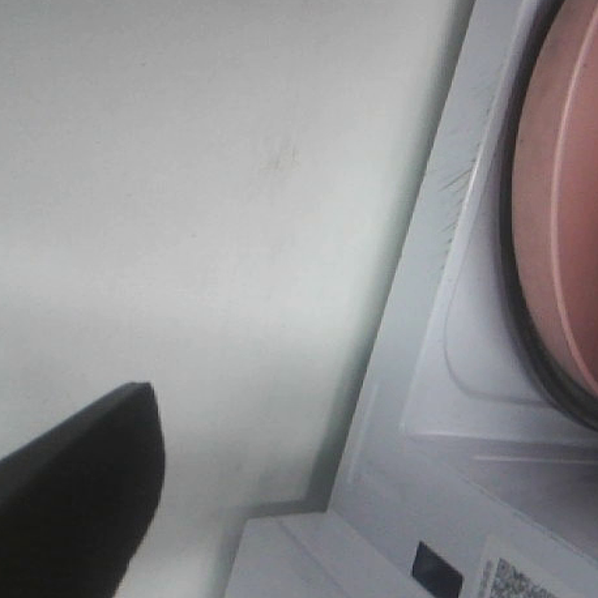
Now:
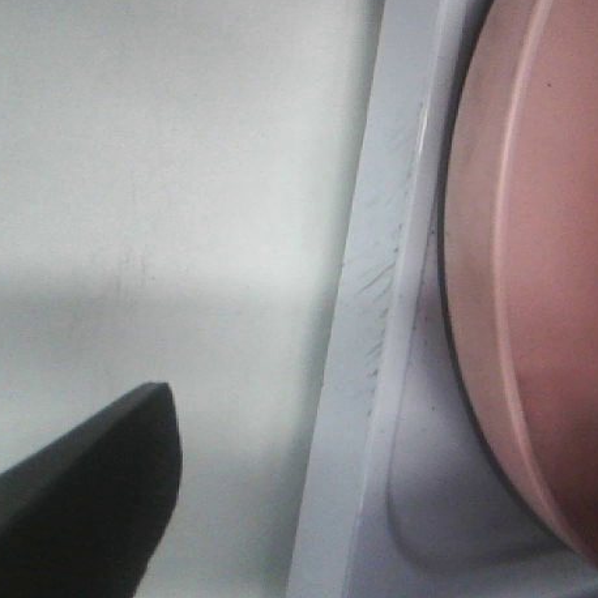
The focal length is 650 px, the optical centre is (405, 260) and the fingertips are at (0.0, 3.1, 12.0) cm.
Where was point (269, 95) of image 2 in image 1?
[385, 46]
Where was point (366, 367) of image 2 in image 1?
[443, 237]
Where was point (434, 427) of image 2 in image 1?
[477, 291]
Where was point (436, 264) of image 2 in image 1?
[497, 177]
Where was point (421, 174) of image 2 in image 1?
[496, 112]
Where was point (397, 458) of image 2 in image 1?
[454, 303]
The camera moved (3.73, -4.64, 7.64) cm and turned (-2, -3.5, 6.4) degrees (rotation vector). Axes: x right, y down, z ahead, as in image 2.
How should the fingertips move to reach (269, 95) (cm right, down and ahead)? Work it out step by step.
In image 1: (385, 46)
Lens distortion: small
With the camera's turn undone = (385, 46) rotated by (2, 3.5, -6.4) degrees = (399, 22)
Parallax in x = 399 - 269 = 130 px
Pixels from centre = 399 - 405 = -6 px
Depth = (focal length * move right - pixels from centre * move ahead) / parallax = (650 * 3.73 - (-6) * 7.64) / 130 = (2424.5 - (-45.84)) / 130 = 2470.34 / 130 = 19.0 cm
Right of the camera = (x - centre x) * depth / focal length = (269 - 405) * 19.0 / 650 = -4.0 cm
Down from the camera = (y - centre y) * depth / focal length = (95 - 260) * 19.0 / 650 = -4.8 cm
From the fingertips = (right, down, depth) - fingertips = (-4.0, -4.8, 19.0) - (0.0, 3.1, 12.0) = (-4.0, -7.9, 7.0) cm
If I closed now, would that point be between the fingertips? no
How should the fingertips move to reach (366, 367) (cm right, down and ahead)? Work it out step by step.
In image 1: (443, 237)
Lens distortion: small
With the camera's turn undone = (443, 237) rotated by (2, 3.5, -6.4) degrees = (479, 208)
Parallax in y = 208 - 367 = -159 px
Pixels from centre = 208 - 260 = -52 px
Depth = (focal length * move down - pixels from centre * move ahead) / parallax = (650 * (-4.64) - (-52) * 7.64) / (-159) = (-3016 - (-397.28)) / (-159) = -2618.72 / (-159) = 16.5 cm
Right of the camera = (x - centre x) * depth / focal length = (366 - 405) * 16.5 / 650 = -1.0 cm
Down from the camera = (y - centre y) * depth / focal length = (367 - 260) * 16.5 / 650 = 2.7 cm
From the fingertips = (right, down, depth) - fingertips = (-1.0, 2.7, 16.5) - (0.0, 3.1, 12.0) = (-1.0, -0.4, 4.5) cm
If I closed now, would that point be between the fingertips? no
